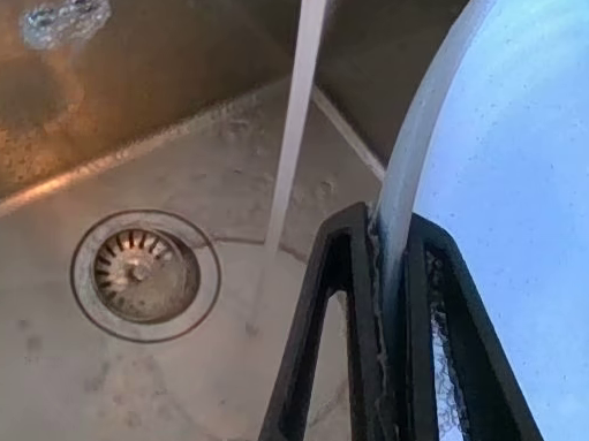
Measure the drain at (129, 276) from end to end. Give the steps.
True size ~ 10.9 cm
Edge pixels: (72, 276), (219, 276)
Size in the image = 219 - 72 = 147 px
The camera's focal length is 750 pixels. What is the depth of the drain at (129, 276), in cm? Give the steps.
Distance = focal length * true size / size in the image = 750 * 10.9 / 147 = 55.6 cm
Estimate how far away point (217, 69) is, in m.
0.595
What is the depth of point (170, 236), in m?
0.582
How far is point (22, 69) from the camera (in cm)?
47.1
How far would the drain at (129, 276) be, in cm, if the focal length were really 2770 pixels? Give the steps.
Distance = focal length * true size / size in the image = 2770 * 10.9 / 147 = 205.4 cm
